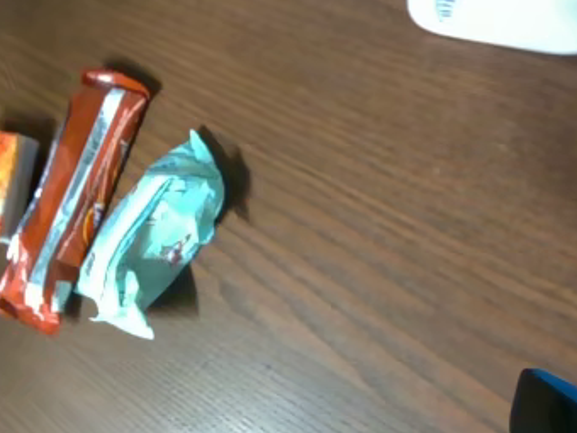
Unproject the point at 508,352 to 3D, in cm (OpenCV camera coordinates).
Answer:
(10.3, 6.5, 27.5)

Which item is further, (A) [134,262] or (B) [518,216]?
(A) [134,262]

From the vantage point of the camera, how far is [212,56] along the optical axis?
1.129ft

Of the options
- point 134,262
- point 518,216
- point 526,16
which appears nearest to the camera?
point 526,16

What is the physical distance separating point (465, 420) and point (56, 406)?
0.805 feet

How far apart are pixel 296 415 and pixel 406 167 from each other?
14.5cm

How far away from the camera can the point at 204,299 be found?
322 mm

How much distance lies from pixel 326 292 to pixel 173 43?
0.617 ft

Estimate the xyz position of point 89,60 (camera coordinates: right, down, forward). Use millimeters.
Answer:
(-140, -109, 372)

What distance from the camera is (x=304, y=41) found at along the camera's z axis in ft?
1.076

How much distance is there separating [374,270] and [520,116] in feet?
0.343

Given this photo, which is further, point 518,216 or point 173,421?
point 173,421

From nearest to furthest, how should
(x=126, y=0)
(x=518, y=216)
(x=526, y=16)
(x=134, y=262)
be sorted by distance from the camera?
(x=526, y=16)
(x=518, y=216)
(x=134, y=262)
(x=126, y=0)

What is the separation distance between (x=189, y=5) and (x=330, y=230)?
17.5 cm

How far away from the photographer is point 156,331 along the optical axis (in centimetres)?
32.7

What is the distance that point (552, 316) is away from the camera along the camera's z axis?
0.272m

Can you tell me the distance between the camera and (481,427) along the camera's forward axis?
273 millimetres

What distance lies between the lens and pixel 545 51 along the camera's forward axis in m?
0.285

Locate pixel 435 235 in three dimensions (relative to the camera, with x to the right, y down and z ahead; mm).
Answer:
(73, 10, 292)

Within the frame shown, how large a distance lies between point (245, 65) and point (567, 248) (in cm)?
19.9

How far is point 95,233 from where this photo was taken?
1.138 feet

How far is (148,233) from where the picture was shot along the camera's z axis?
303mm

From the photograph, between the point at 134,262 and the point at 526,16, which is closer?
the point at 526,16
